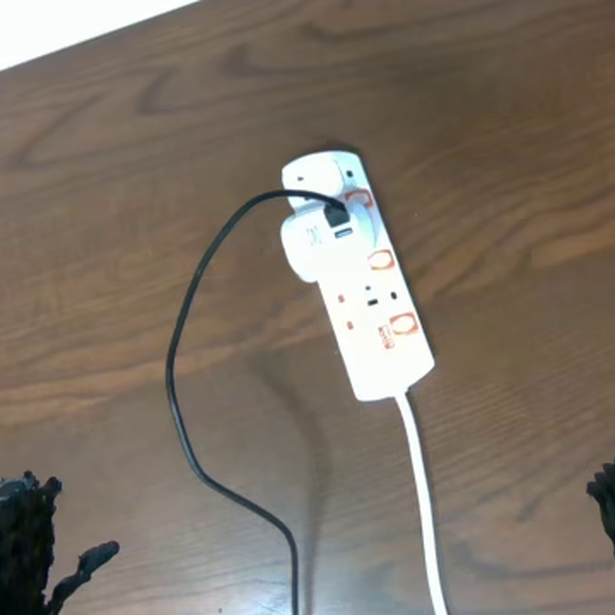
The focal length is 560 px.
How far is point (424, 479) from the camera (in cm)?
42.1
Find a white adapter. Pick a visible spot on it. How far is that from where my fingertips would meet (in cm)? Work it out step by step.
Where the fingertips would meet: at (306, 508), depth: about 9.5 cm
White adapter: at (340, 255), depth: about 41.1 cm
Forward = object depth - fingertip depth = 41.1 - 9.5 = 31.6 cm
Right of the fingertips: about 2.5 cm
Down from the fingertips: about -7.1 cm
Total distance = sqrt(forward^2 + right^2 + down^2) = sqrt(31.6^2 + 2.5^2 + (-7.1)^2) = 32.5 cm
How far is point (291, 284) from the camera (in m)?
0.47
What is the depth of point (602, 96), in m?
0.47
